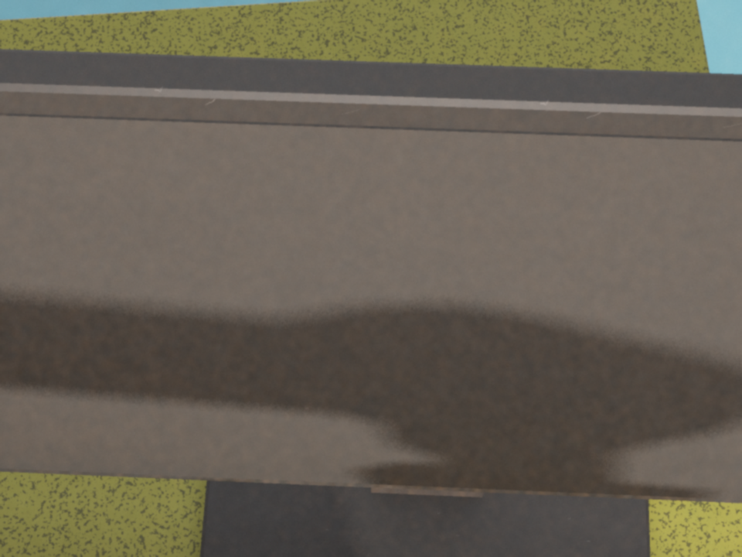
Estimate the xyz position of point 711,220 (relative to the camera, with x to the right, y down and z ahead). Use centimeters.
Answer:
(6.7, -1.1, 24.1)

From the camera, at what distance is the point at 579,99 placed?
20.1 cm

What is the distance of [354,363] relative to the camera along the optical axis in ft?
1.15

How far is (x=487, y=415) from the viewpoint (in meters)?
0.40

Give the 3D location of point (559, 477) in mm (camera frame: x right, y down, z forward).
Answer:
(77, 81, 496)

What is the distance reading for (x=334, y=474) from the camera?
1.679 ft

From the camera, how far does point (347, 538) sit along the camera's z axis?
59.8cm

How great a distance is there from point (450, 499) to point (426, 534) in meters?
0.02

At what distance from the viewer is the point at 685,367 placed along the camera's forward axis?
1.111ft

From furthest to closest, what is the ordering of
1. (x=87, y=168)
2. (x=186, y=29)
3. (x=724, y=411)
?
(x=186, y=29), (x=724, y=411), (x=87, y=168)

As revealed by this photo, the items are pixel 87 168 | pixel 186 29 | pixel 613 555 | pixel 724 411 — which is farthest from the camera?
pixel 186 29

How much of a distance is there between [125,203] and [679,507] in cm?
43.8

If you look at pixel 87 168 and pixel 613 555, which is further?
pixel 613 555

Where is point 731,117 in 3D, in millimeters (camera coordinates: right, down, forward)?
(59, -26, 202)

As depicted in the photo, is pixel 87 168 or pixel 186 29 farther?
pixel 186 29

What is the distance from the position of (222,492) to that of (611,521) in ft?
0.63

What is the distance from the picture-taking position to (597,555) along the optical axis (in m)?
0.59

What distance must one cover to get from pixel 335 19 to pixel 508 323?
43.5cm

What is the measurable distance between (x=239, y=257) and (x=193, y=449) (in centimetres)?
22.0

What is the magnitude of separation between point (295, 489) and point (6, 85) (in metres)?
0.43

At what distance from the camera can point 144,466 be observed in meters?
0.51

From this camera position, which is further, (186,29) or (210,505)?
(186,29)

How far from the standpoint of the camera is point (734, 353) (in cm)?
32.4
